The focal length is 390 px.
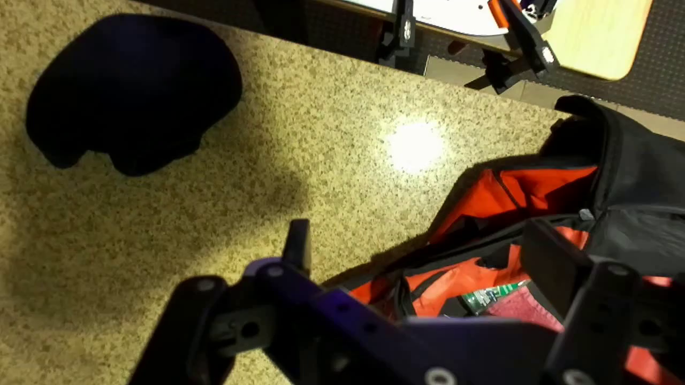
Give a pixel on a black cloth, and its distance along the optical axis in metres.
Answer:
(134, 91), 0.363 metres

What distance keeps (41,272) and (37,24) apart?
0.274m

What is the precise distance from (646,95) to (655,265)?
4.596 feet

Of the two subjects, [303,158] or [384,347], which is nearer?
[384,347]

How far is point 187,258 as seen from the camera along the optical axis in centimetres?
46.2

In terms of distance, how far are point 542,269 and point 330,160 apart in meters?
0.336

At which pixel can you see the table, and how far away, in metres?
[348,176], 0.465 metres

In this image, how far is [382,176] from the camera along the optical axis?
469mm

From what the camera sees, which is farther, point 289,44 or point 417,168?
point 417,168

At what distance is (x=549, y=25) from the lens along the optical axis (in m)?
0.468

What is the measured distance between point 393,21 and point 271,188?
0.807 feet

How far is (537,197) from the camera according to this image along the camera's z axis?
0.430 metres

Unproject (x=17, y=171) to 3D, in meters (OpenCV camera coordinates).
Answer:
(-0.363, -0.025, 0.436)

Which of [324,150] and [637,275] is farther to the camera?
[324,150]

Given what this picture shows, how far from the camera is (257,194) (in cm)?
46.0

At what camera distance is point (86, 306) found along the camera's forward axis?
0.460 m

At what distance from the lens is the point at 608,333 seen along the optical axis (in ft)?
0.275

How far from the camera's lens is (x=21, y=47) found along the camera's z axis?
1.381ft

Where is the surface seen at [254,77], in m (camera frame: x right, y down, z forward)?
(-0.103, -0.132, 0.444)
